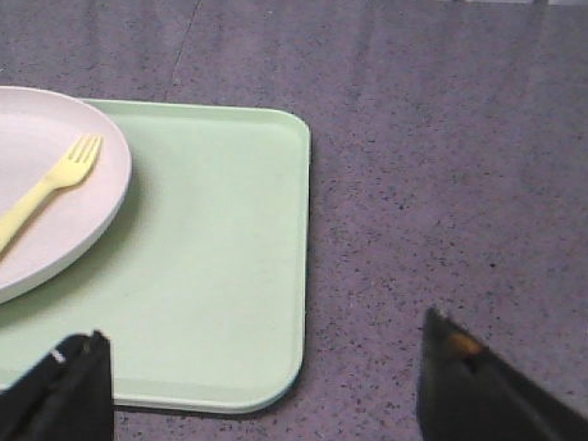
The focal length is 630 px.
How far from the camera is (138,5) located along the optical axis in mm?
664

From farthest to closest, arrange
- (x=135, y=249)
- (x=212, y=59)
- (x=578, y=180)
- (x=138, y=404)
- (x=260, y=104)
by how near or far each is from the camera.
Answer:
(x=212, y=59) → (x=260, y=104) → (x=578, y=180) → (x=135, y=249) → (x=138, y=404)

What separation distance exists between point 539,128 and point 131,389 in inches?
14.59

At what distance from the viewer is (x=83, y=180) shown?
0.42 meters

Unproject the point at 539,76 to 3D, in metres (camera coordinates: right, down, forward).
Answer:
(0.216, -0.127, 0.573)

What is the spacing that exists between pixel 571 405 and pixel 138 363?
0.702ft

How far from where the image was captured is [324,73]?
565 millimetres

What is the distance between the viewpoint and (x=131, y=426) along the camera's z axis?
29.8 centimetres

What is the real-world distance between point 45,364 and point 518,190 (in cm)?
40.2

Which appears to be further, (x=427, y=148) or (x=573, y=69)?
(x=573, y=69)

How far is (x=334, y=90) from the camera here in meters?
0.54

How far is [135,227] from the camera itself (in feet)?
1.30

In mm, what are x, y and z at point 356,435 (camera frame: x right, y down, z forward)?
(29, 100, 302)

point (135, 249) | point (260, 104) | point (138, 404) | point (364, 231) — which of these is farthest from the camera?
point (260, 104)

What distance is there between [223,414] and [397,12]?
499mm

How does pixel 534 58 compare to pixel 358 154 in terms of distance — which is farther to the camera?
pixel 534 58

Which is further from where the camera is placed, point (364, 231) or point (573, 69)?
point (573, 69)

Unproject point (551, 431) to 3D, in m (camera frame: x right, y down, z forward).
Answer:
(0.031, 0.025, 0.080)

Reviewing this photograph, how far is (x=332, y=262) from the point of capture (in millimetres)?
386

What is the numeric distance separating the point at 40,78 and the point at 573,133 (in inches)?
17.40

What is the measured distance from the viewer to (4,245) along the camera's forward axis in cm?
36.7

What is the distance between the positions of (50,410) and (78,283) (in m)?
0.29

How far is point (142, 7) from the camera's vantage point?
2.171ft
